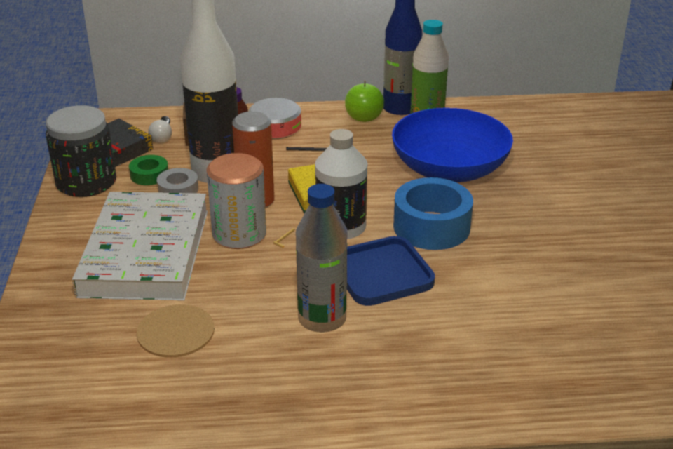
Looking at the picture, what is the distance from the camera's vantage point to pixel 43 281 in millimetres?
1205

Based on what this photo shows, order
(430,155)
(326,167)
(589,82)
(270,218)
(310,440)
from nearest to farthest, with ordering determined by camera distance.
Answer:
(310,440) → (326,167) → (270,218) → (430,155) → (589,82)

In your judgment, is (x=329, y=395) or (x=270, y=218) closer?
(x=329, y=395)

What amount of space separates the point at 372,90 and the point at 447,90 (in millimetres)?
481

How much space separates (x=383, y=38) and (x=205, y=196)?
683 millimetres

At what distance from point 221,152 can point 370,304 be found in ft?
1.18

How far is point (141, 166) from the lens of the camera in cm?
142.2

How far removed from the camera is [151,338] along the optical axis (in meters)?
1.11

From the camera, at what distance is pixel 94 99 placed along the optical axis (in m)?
3.16

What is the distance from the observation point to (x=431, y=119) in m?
1.48

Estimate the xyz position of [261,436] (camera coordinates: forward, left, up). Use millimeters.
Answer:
(990, 78, -222)

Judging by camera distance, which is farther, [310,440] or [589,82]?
[589,82]

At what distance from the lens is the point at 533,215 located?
1.33m

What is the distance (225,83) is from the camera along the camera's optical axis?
1.32 meters

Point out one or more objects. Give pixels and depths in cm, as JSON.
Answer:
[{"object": "bottle", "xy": [430, 69], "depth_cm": 147.0}]

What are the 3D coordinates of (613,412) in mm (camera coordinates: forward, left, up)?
(1018, -300, -203)

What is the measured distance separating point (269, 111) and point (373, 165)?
0.657ft

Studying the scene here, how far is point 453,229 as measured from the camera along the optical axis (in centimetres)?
125.0
